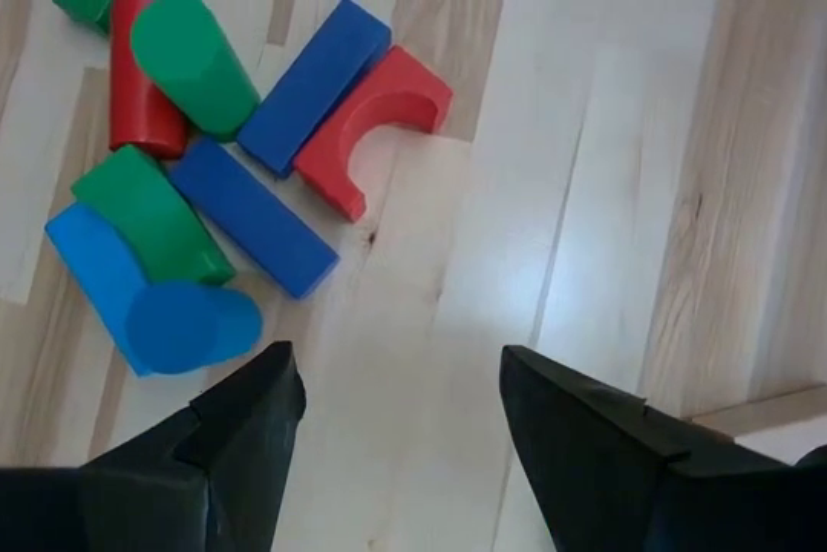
<question>Suppose the robot wants the green cylinder seen at (187, 60) to leave its view as fast as possible. Should it rotate the camera right or left?</question>
<answer>Right.</answer>
<question>Mirror the photo across its vertical centre line. From the small blue block seen at (224, 192), which way is the red curved block seen at (402, 94) now, right or left?</question>
<answer>Left.</answer>
<question>With a barrier placed midway between the small blue block seen at (224, 192) and the red curved block seen at (402, 94), which side of it in the image, left or right, would the arm reach to grab the red curved block seen at (402, 94)?</question>
<answer>Right.</answer>
<question>Measuring distance in pixels from the image's bottom edge, which of the green cylinder seen at (187, 60) or the small blue block seen at (224, 192) is closer?</question>
<answer>The small blue block.</answer>
<question>Does a rightward nudge carry the green cylinder seen at (187, 60) away from the centre or toward the centre of the image?</question>
<answer>Toward the centre.</answer>
